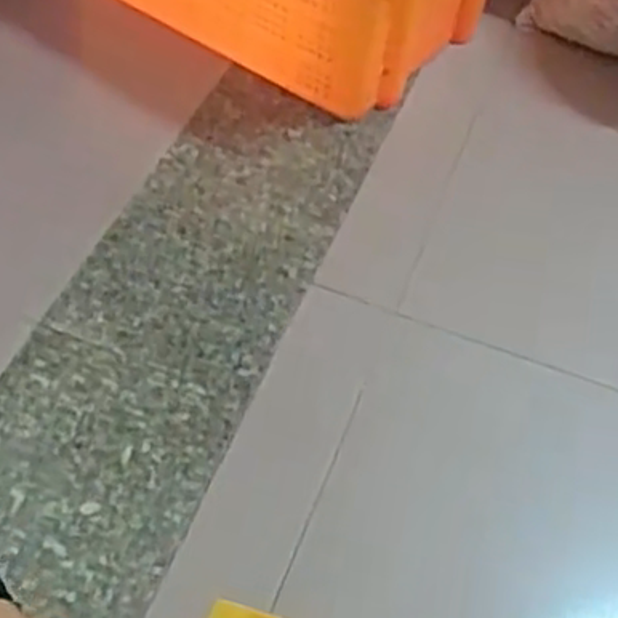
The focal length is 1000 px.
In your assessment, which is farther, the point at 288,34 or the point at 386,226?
the point at 386,226

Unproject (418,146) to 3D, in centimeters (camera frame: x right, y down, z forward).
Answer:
(18.5, -27.5, 165.4)

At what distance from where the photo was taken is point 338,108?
1353 millimetres

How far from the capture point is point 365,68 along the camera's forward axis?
1.277 meters

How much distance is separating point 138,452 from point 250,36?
2.073 ft

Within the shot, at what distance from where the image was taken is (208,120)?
1401 millimetres

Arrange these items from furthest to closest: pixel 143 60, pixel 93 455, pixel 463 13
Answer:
pixel 143 60 → pixel 463 13 → pixel 93 455

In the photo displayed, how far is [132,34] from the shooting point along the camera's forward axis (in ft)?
5.236

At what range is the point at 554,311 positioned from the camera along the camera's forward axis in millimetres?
1731

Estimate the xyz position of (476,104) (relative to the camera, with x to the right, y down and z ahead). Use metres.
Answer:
(0.269, -0.330, 1.572)

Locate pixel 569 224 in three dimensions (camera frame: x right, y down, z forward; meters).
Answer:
(0.435, -0.143, 1.654)

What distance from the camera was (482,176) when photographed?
1653mm

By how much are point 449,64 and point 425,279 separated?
1.314 feet

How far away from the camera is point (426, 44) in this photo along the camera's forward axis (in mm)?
1380

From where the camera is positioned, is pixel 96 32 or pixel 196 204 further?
pixel 96 32

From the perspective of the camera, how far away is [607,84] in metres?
1.516

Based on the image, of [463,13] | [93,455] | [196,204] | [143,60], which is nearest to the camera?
[93,455]

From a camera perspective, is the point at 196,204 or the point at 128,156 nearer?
the point at 196,204

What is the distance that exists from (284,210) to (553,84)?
0.552m

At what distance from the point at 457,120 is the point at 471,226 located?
7.70 inches

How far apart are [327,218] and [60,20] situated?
0.699m

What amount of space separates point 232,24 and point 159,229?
34.7 cm

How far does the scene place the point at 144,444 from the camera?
3.346ft
